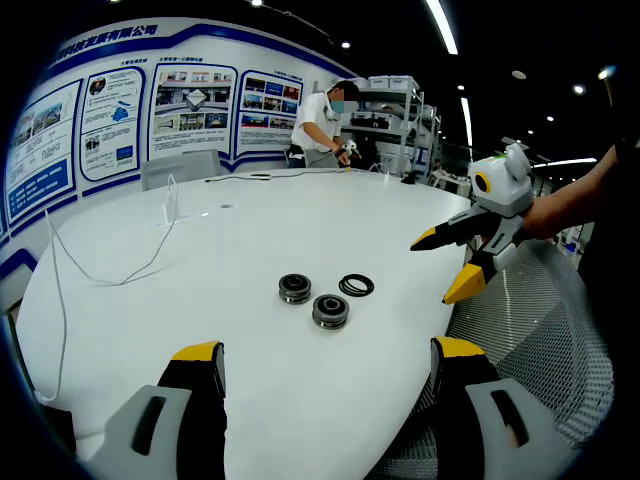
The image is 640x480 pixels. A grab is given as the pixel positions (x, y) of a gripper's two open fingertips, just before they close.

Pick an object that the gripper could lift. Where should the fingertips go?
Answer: [[271, 290], [318, 292]]

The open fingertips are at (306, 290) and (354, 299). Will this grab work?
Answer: No

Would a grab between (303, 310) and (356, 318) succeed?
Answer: Yes

